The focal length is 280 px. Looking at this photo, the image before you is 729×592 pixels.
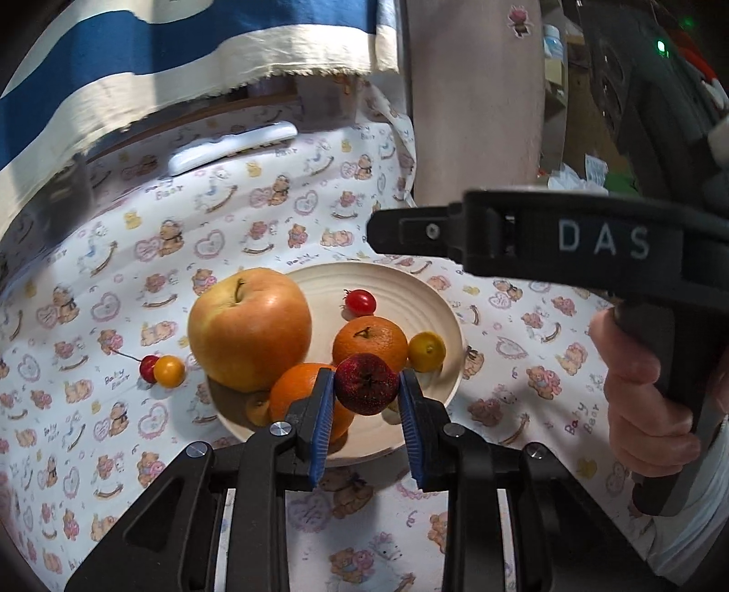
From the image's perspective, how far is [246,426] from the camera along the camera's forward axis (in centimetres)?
15.6

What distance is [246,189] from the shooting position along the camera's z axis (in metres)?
0.253

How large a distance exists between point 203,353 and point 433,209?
5.72 inches

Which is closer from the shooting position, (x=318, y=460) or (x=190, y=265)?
(x=318, y=460)

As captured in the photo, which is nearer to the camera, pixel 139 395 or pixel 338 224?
pixel 139 395

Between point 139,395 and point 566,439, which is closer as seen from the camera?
point 566,439

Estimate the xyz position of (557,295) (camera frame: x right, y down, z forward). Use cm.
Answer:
(22.9, -0.9, 27.3)

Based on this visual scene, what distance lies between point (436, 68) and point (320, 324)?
0.382 meters

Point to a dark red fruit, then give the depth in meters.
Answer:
(367,385), 0.111 meters

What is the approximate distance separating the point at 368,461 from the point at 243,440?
0.077m

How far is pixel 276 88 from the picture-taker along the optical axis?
0.377 meters

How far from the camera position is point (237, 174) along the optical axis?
23.8 cm

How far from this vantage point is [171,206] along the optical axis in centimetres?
20.2

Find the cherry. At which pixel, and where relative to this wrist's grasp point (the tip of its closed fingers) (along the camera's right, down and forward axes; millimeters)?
(147, 367), offset (-193, 23, 62)

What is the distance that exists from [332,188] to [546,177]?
308 mm

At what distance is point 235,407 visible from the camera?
16.5 centimetres

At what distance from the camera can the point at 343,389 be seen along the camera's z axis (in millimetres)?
113

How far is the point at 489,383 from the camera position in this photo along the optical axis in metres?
0.190

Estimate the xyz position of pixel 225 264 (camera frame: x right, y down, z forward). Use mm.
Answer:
(-156, -45, 291)
